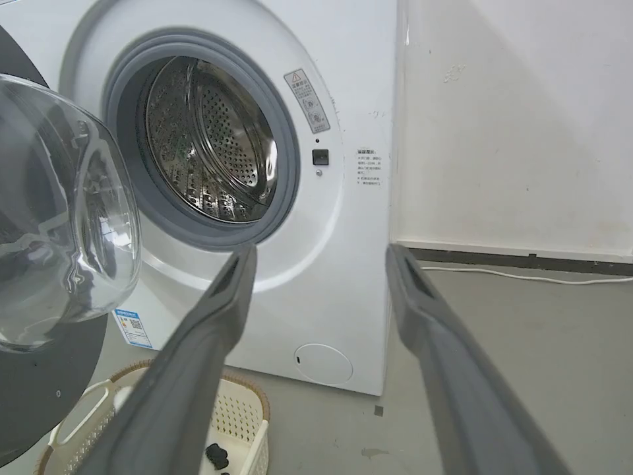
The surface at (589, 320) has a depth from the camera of 77 centimeters.
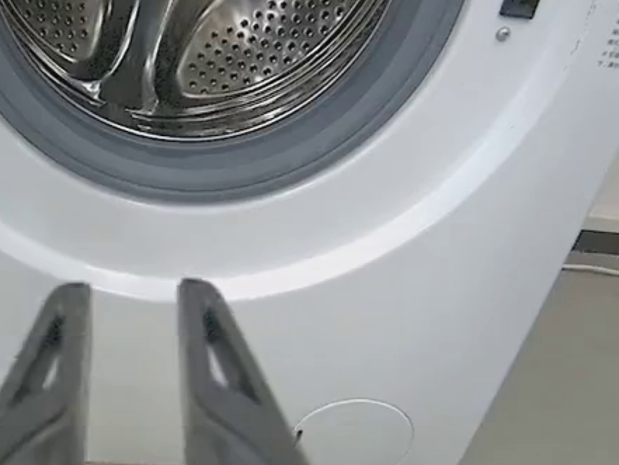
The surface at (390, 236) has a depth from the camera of 53 centimeters.
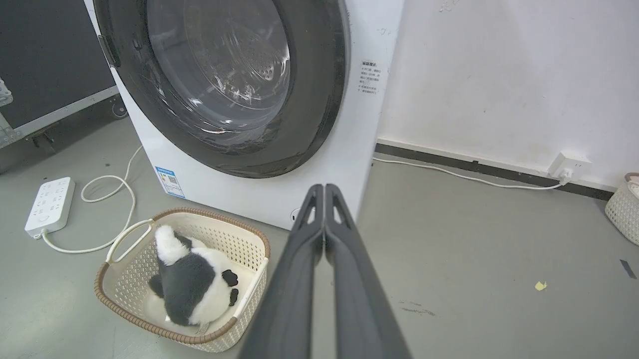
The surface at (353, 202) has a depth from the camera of 54 centimeters.
